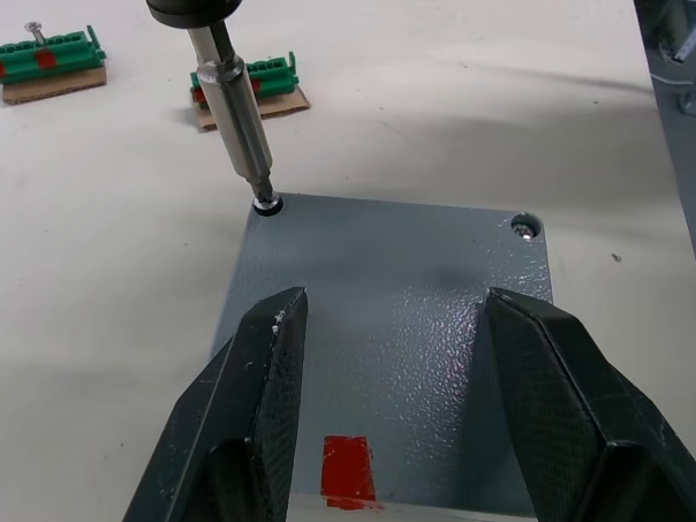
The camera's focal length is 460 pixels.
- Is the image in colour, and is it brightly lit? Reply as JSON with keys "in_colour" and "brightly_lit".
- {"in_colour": true, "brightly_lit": true}
- Where along the depth axis is the flat grey textured plastic lid at (390, 360), counting from the camera?
- 9.4cm
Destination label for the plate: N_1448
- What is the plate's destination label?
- The plate's destination label is N_1448.
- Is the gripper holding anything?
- No, its two black jaws are open with nothing clamped between them.
- what is distance of pixel (431, 112) to the camera
- 22.0cm
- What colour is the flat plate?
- Grey
